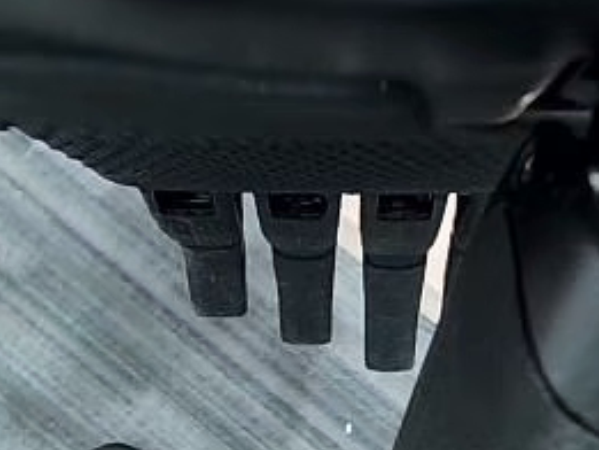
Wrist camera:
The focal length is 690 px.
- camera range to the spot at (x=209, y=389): 22.9 inches.
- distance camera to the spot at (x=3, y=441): 22.1 inches.
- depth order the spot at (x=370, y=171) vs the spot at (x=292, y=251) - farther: The spot at (x=292, y=251).
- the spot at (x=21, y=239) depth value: 24.2 inches.
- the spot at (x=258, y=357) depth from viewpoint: 23.4 inches.
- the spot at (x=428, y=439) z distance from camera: 2.6 inches.
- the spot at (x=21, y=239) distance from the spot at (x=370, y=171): 22.9 inches.
